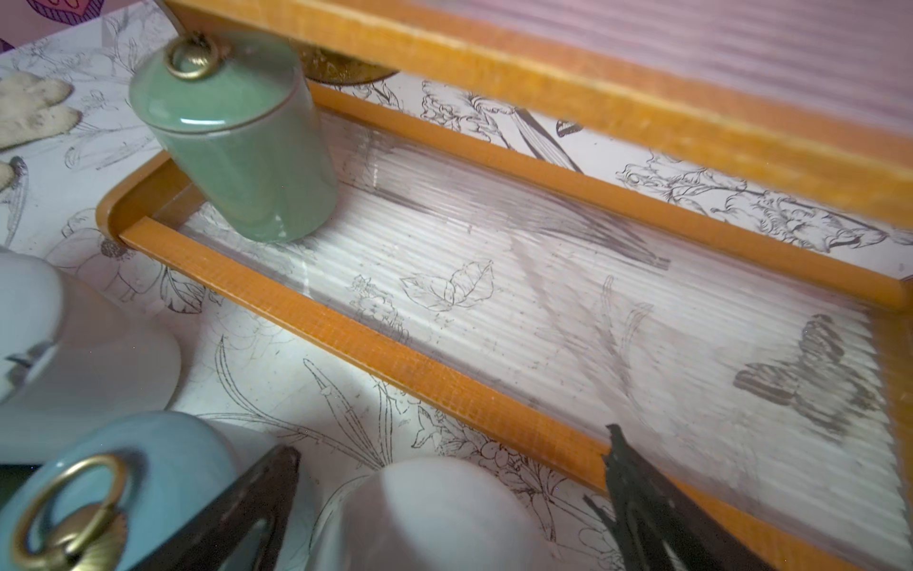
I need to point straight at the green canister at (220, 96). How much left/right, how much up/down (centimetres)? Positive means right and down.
[-10.9, -9.3]

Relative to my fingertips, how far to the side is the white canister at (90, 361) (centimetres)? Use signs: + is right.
-15.5

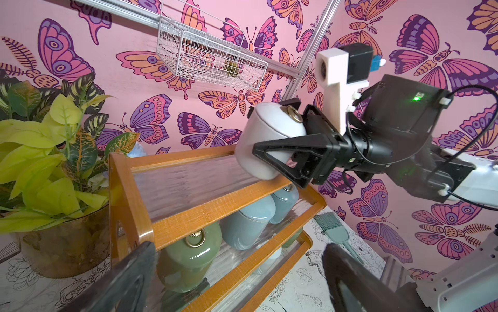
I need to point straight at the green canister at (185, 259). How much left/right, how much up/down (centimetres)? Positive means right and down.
[-6.2, 10.1]

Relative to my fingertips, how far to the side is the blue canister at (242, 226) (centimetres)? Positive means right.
0.3

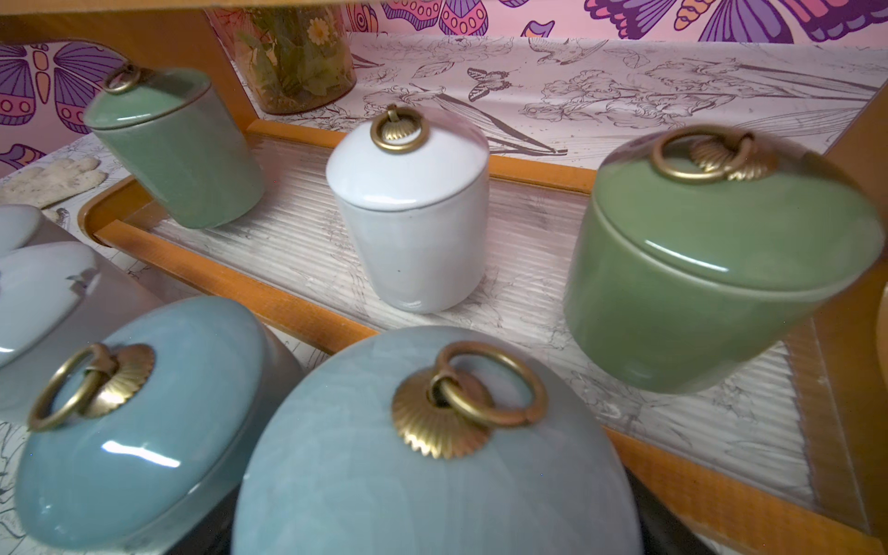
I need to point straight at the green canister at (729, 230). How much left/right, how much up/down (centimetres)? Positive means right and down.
[8.1, -5.9]

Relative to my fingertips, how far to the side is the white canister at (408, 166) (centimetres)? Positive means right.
-1.2

